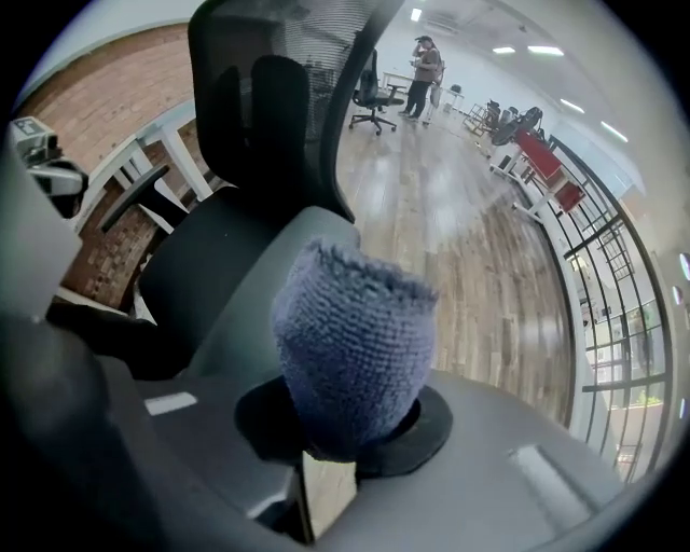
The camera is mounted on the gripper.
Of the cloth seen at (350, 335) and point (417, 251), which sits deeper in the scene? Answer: Point (417, 251).
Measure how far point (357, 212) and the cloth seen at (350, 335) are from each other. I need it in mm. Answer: 1086 mm.
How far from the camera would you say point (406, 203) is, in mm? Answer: 1076 mm.
